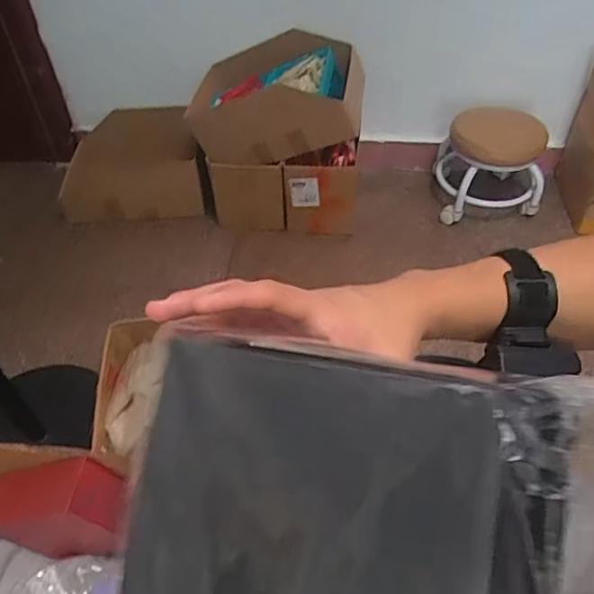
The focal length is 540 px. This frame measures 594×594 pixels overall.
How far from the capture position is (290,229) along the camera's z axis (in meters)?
1.635

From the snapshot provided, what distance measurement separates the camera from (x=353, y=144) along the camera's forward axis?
1.513 m

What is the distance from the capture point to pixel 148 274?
146.6cm

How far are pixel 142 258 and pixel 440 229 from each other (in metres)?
0.894

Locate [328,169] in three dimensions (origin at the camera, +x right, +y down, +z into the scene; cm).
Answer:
(8.8, -35.1, 148.5)

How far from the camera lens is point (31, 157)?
1884 mm

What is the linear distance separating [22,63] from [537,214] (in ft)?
5.458

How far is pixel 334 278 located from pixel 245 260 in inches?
11.33

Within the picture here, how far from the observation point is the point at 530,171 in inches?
62.44

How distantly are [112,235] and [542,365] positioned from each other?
1.295 metres

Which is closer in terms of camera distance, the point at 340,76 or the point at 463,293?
the point at 463,293

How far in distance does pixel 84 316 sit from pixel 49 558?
76.1 centimetres

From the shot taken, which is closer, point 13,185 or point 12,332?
point 12,332

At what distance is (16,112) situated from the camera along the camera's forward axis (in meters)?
1.765

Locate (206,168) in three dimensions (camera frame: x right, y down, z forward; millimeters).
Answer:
(-264, -374, 1573)

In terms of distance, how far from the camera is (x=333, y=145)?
150.5 cm

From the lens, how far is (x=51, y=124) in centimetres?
182.9

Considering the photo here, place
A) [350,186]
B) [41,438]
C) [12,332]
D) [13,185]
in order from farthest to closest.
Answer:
[13,185]
[350,186]
[12,332]
[41,438]

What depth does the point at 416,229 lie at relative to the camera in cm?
164.6

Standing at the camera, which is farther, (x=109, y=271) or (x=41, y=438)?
(x=109, y=271)

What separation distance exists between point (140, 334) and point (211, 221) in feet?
1.973

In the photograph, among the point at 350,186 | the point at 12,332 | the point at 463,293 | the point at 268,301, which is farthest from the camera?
the point at 350,186

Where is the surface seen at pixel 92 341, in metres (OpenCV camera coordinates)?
(-0.523, 0.114, 1.378)
